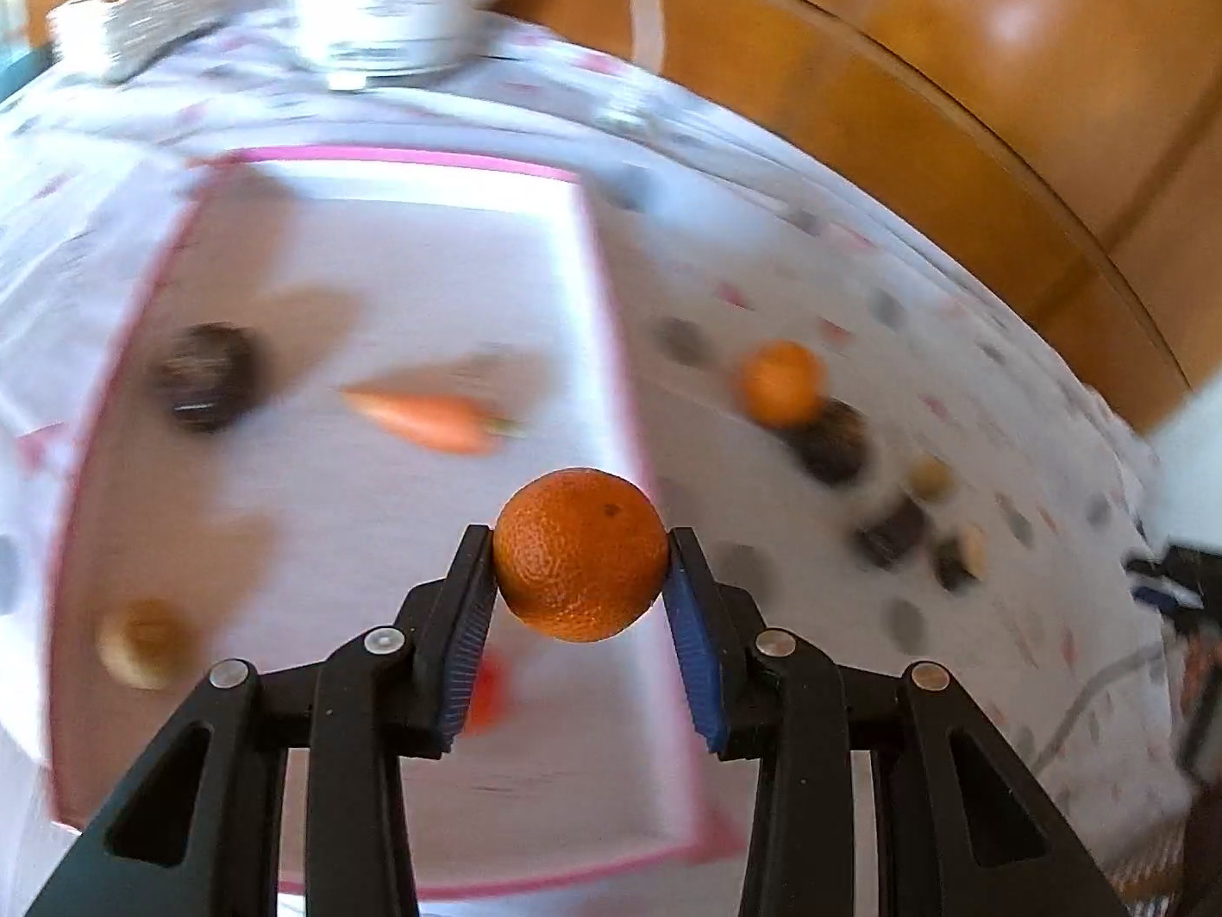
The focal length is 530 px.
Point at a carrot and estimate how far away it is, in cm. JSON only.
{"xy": [454, 424], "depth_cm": 17.5}
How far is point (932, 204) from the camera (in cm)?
41.9
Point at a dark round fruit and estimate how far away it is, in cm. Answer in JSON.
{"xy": [209, 370], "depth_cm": 15.1}
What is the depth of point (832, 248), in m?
0.351
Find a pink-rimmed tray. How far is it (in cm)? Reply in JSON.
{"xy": [286, 533], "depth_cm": 15.2}
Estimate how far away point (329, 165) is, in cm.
23.4
